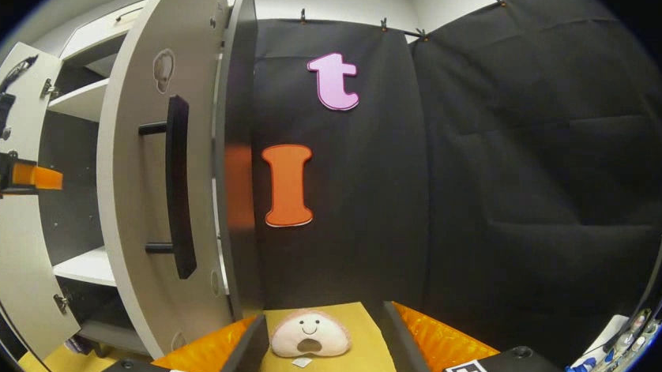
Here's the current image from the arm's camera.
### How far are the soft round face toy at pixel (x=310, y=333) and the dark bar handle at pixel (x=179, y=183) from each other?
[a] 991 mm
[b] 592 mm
[b] 592 mm

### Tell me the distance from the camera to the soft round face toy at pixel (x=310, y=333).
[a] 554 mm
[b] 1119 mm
[a] 554 mm

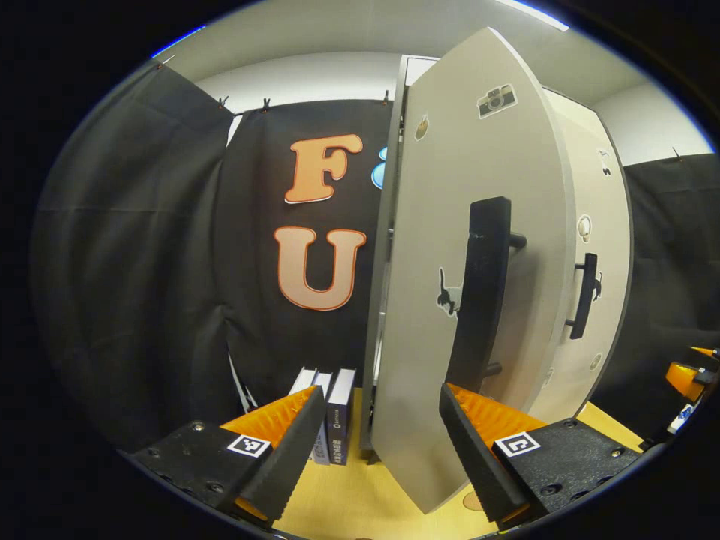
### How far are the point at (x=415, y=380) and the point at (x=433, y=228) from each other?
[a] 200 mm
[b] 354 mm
[a] 200 mm

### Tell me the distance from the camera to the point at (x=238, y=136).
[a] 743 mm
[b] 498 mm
[a] 743 mm

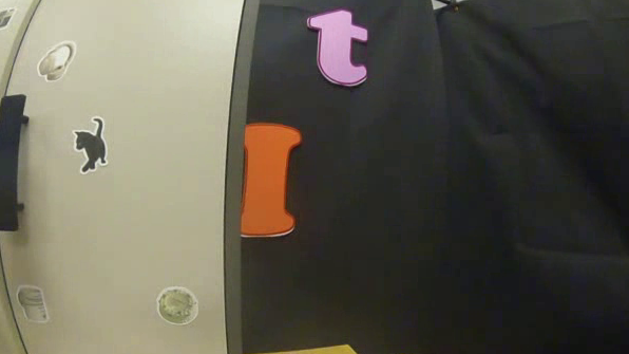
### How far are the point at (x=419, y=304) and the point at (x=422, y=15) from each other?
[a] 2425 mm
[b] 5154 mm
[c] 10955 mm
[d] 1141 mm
[d] 1141 mm

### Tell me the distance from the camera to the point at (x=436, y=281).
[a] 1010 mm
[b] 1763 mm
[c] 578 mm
[a] 1010 mm

